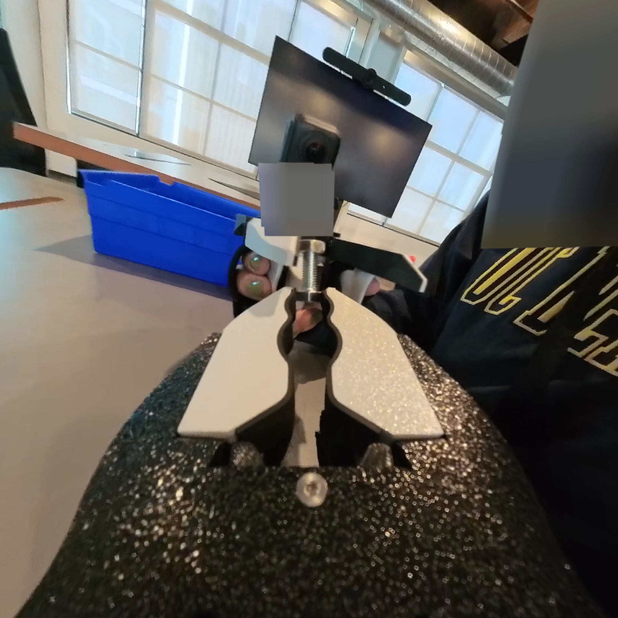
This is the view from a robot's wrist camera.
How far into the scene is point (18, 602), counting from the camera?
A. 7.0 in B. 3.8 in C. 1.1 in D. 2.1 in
B.
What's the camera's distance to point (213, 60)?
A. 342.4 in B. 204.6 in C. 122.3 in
C.
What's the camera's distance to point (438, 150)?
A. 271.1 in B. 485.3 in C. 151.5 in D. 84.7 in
C.
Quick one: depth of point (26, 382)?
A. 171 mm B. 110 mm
A.
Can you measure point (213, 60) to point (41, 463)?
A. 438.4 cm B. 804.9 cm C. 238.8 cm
A.
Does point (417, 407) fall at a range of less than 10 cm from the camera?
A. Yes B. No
A.
